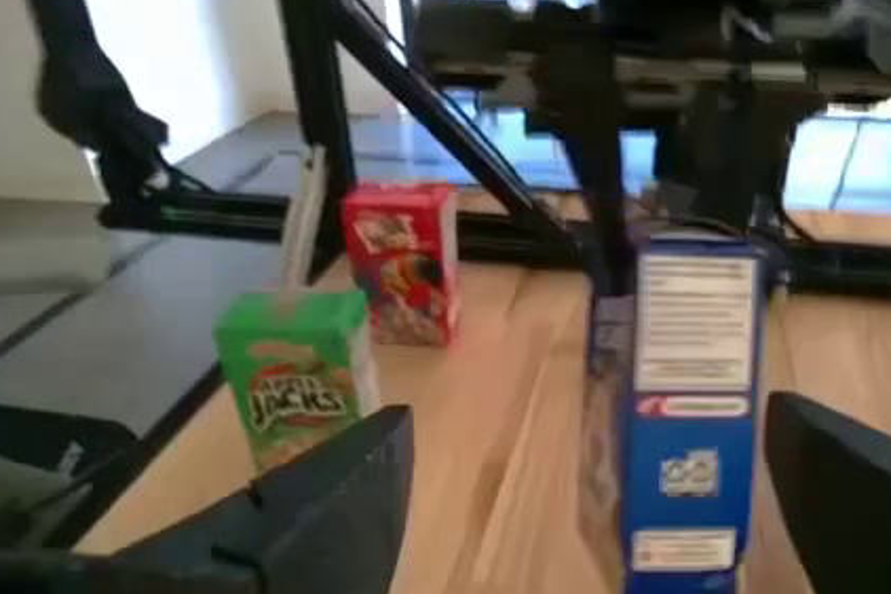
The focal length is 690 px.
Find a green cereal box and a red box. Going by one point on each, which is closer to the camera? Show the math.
Green cereal box: at (296, 362), depth ≈ 37.3 cm
Red box: at (395, 214), depth ≈ 49.2 cm
Compare the depths: 37.3 < 49.2
Closer: green cereal box
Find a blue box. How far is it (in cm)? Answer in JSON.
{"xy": [672, 343], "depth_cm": 21.2}
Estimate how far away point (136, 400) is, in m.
1.770
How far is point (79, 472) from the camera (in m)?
0.765
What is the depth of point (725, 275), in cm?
21.2
